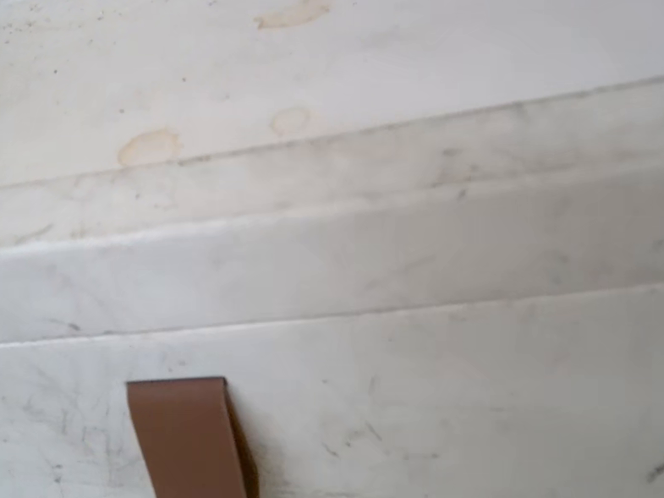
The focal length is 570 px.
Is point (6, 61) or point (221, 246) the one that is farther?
point (6, 61)

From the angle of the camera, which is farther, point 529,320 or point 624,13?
point 624,13

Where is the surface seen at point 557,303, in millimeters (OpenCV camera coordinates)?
(33, 8, 92)

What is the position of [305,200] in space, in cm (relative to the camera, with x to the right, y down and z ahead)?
(-0.4, -0.6, 8.3)

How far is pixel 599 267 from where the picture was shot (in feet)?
0.290

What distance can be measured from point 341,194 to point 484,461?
64mm

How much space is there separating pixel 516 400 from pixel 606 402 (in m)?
0.015

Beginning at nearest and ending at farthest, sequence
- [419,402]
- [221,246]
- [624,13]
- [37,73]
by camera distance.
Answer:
[221,246] < [419,402] < [624,13] < [37,73]

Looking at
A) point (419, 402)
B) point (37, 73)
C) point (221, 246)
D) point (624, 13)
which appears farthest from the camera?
point (37, 73)

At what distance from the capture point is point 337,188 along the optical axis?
0.275 feet

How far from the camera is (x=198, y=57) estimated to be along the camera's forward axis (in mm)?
143

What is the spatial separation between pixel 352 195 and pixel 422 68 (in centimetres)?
5.4

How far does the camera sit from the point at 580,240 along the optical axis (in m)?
0.086

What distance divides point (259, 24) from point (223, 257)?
0.085m

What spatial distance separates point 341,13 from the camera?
0.149 metres

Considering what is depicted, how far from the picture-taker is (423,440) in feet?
0.368

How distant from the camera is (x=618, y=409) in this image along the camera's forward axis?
10.6 centimetres

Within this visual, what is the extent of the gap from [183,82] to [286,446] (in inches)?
3.17

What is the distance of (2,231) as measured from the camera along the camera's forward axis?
8.7cm

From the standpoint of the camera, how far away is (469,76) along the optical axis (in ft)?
0.401

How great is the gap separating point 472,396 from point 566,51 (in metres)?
0.066

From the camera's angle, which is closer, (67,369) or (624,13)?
(67,369)

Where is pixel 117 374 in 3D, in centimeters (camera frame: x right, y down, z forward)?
(-4.0, 2.2, 10.0)
